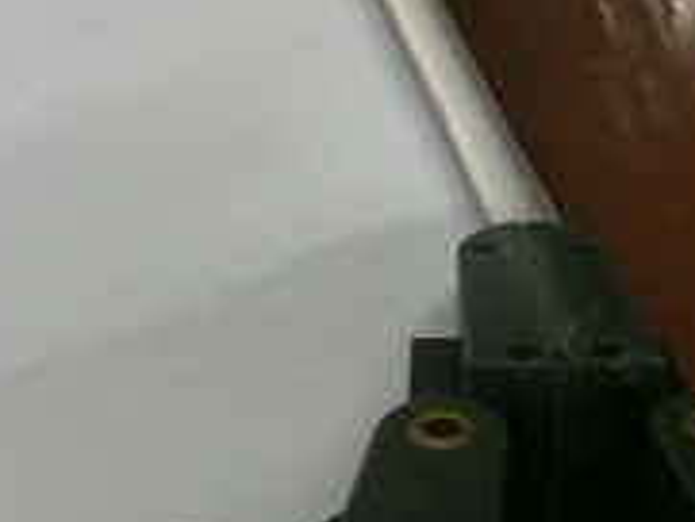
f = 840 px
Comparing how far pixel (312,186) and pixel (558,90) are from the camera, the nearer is pixel (312,186).
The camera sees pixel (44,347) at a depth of 12 cm.
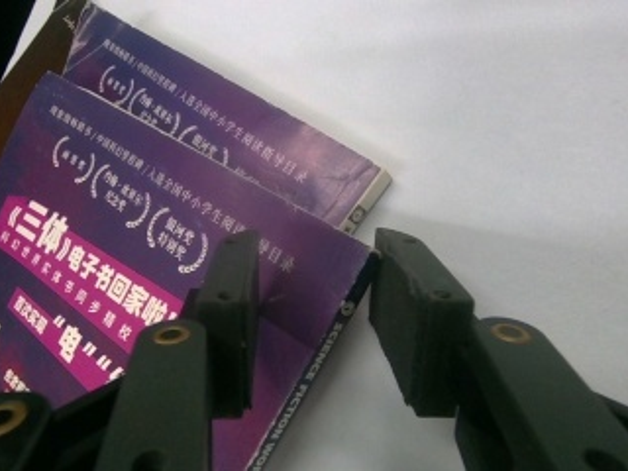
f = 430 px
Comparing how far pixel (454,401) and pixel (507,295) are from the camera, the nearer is pixel (454,401).
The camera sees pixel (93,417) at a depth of 6 cm.
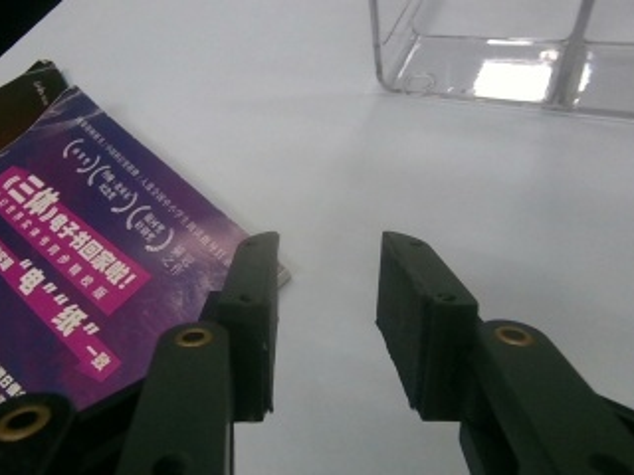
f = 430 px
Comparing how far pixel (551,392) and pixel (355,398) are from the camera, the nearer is pixel (551,392).
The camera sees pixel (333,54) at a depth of 25 cm.
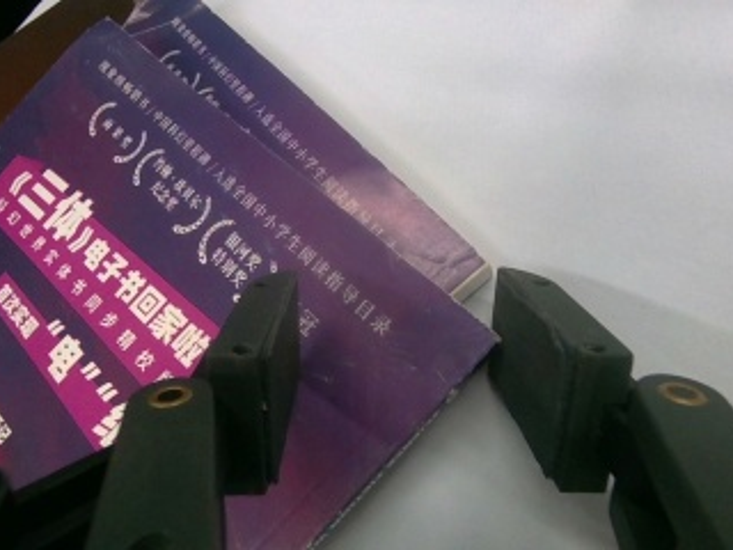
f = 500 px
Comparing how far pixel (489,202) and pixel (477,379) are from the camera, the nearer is pixel (477,379).
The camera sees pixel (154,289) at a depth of 13 cm.
